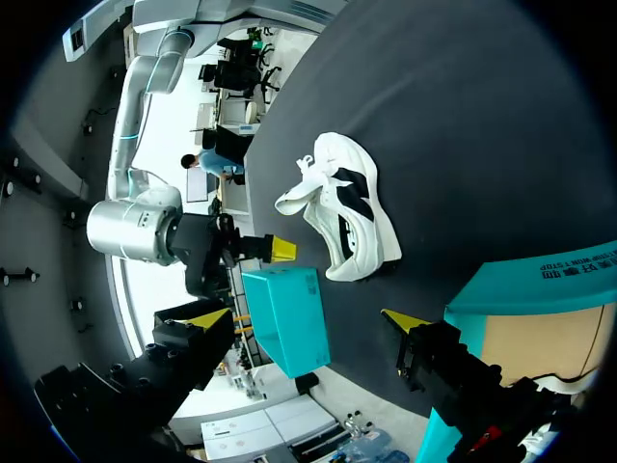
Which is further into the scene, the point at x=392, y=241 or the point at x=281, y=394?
The point at x=281, y=394.

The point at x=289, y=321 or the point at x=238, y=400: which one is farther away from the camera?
The point at x=238, y=400.

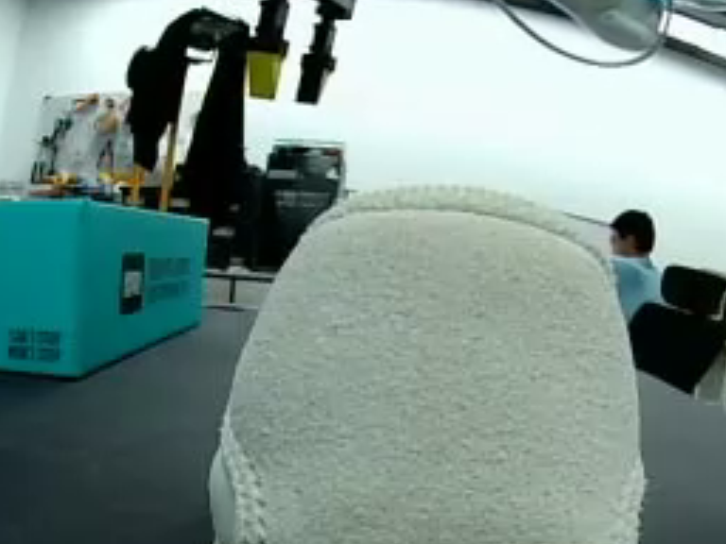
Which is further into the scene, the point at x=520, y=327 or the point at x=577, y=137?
The point at x=577, y=137.

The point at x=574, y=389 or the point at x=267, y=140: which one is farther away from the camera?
The point at x=267, y=140.

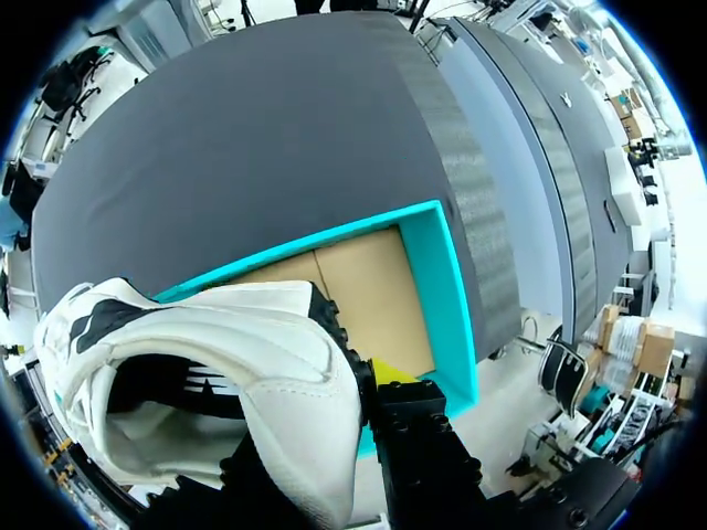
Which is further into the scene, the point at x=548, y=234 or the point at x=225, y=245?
The point at x=548, y=234.

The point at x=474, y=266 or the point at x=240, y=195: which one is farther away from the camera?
The point at x=474, y=266.

